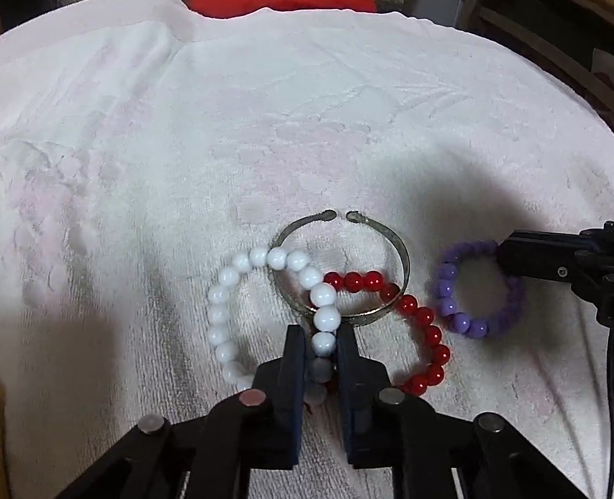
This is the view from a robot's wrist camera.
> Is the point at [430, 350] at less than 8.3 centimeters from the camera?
No
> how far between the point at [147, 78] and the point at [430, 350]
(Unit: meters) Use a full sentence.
The actual distance between the point at [147, 78] and the point at [430, 350] is close to 0.321 meters.
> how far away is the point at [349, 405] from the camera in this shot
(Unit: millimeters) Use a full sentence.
Seen from the camera, the point at [349, 405] lies at a depth of 80 millimeters.
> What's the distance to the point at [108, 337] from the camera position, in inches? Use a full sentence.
The estimated depth of the point at [108, 337] from the camera is 4.9 inches.
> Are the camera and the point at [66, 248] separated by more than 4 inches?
Yes
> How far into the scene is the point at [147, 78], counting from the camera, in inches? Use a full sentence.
The point at [147, 78] has a depth from the camera of 10.1 inches.
